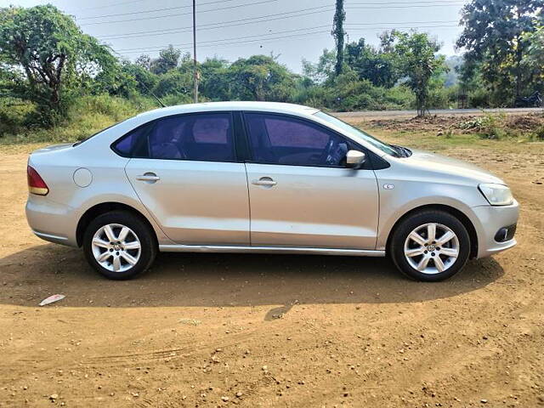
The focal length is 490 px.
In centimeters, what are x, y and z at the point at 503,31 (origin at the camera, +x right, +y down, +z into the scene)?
(1646, -1229, 3481)

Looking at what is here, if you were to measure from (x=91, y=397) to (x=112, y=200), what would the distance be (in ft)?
6.70

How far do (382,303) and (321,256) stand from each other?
1.26 metres

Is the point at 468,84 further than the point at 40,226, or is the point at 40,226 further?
the point at 468,84

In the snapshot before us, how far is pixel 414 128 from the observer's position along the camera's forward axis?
19.3 m

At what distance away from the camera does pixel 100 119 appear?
2025cm

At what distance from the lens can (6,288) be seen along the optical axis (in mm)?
4582

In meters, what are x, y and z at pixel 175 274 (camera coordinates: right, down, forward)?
(-0.95, 0.70, 4.83)

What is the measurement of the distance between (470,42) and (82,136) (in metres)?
30.7

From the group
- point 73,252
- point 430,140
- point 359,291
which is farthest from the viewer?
point 430,140

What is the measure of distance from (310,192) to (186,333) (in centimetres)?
162

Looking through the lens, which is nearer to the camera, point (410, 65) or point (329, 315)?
point (329, 315)

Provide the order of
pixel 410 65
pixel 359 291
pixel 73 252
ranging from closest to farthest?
1. pixel 359 291
2. pixel 73 252
3. pixel 410 65

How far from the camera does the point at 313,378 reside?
9.94ft

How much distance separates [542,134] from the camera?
1472 centimetres

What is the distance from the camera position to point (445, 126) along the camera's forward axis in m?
19.1

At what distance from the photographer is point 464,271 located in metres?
4.74

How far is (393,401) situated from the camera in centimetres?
281

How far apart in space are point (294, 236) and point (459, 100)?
1368 inches

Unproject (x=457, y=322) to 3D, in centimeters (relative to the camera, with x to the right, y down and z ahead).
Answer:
(141, 90, 372)

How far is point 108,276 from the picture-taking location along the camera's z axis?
4.65m

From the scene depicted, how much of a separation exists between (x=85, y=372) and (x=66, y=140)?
16033 millimetres

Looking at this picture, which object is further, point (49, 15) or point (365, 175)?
point (49, 15)
